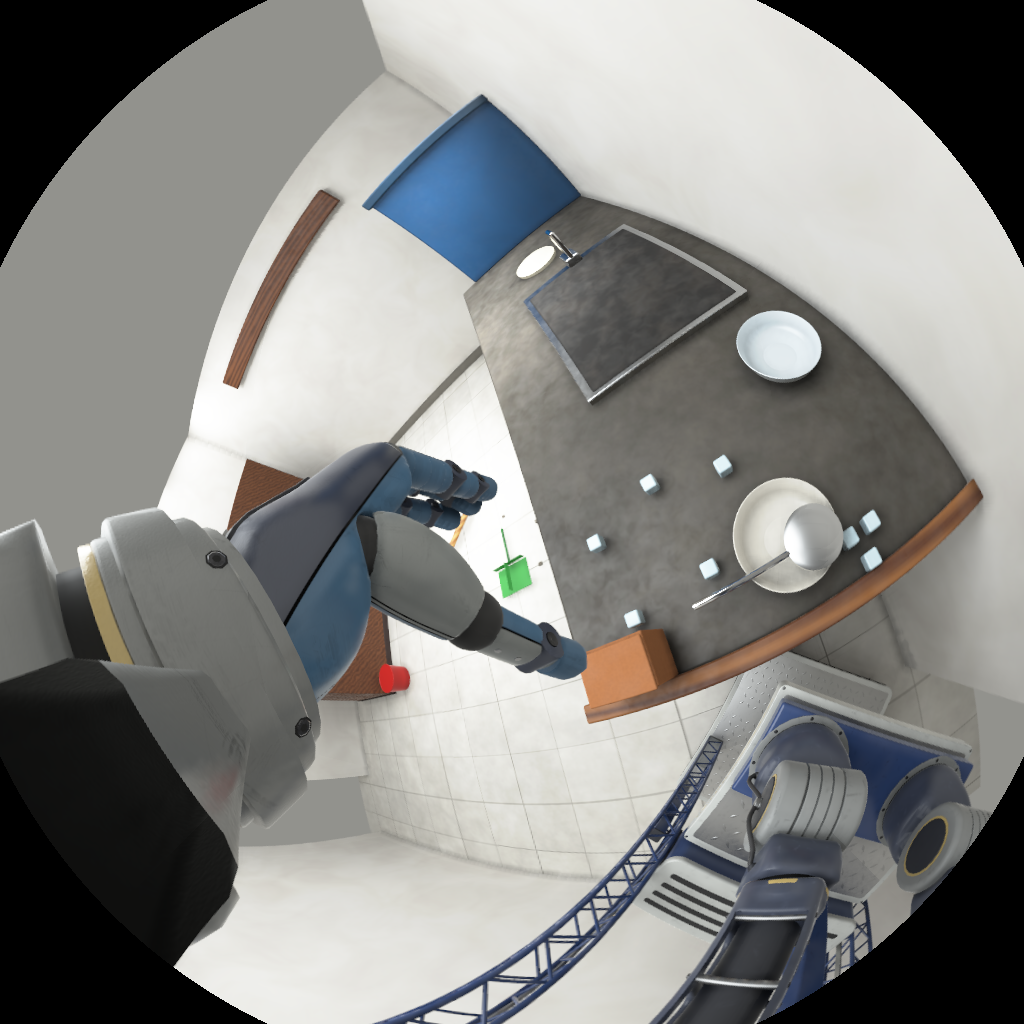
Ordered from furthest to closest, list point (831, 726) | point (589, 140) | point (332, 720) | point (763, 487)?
point (332, 720) → point (589, 140) → point (763, 487) → point (831, 726)

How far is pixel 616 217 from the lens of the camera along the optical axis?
94.3 centimetres

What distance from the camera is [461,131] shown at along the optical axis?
0.805m

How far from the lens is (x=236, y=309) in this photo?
177.1 cm

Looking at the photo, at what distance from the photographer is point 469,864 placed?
1.345 m

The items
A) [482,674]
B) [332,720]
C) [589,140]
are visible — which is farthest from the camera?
[332,720]

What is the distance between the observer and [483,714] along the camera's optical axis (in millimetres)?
1754

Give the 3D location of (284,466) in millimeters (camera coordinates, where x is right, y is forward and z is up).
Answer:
(-2624, 3322, 525)

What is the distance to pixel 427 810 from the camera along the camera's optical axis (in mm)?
1780

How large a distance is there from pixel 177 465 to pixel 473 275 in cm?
338.8

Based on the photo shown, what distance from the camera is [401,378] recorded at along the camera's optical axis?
2.889 m

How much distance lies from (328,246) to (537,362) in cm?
215.2

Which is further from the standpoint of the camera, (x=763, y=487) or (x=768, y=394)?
(x=768, y=394)

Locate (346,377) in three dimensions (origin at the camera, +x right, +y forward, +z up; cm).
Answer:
(-150.7, 270.1, 122.5)

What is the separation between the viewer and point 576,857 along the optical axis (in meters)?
1.075

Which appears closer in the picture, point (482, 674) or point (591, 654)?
point (591, 654)

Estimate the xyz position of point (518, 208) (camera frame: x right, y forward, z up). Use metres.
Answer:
(0.032, 1.199, 1.472)

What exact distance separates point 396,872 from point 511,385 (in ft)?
9.206

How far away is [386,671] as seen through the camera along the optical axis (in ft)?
7.352

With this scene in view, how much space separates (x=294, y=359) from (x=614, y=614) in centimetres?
313.3

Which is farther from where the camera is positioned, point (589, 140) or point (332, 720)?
point (332, 720)

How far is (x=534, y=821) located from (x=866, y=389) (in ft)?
7.132

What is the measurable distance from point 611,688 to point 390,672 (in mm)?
2229
